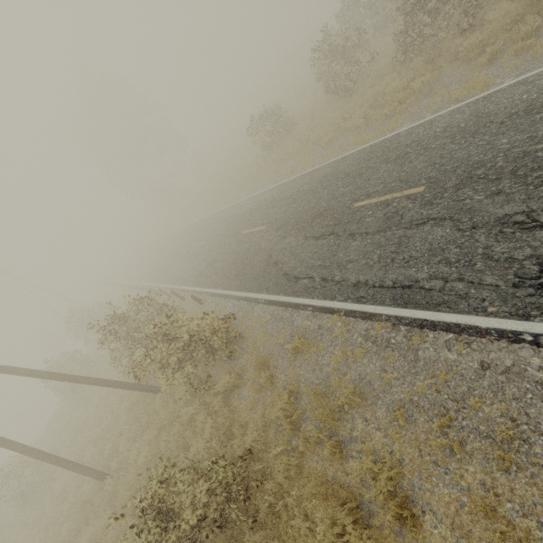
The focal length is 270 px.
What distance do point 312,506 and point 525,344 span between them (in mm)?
4710

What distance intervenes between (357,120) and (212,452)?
538 inches

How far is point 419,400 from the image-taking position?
479 cm

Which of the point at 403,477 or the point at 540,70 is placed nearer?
the point at 403,477

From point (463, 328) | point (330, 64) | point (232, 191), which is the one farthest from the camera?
point (232, 191)

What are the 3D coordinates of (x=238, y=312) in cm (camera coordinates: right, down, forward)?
(-131, 166, 1092)

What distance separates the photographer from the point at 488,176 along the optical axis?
20.0ft

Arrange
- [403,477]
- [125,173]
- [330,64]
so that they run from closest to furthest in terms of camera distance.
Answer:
[403,477] → [330,64] → [125,173]

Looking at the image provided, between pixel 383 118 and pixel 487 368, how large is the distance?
36.3 ft

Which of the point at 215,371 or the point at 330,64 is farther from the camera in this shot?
the point at 330,64

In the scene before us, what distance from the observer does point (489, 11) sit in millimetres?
10531

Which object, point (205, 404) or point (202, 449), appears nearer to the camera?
point (202, 449)

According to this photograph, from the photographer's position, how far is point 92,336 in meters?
22.5

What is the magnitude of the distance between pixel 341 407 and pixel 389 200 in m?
5.79

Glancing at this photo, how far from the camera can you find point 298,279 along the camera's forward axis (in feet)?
29.7

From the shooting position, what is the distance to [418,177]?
7.67 m

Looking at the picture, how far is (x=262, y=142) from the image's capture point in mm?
21359

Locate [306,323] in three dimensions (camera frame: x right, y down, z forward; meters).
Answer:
(1.02, 1.51, 7.87)

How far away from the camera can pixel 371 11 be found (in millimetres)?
17547

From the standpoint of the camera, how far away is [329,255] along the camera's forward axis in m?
8.52

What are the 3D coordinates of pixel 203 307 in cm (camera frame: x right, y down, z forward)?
(-339, 179, 1347)

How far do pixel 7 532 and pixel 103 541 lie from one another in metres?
12.4
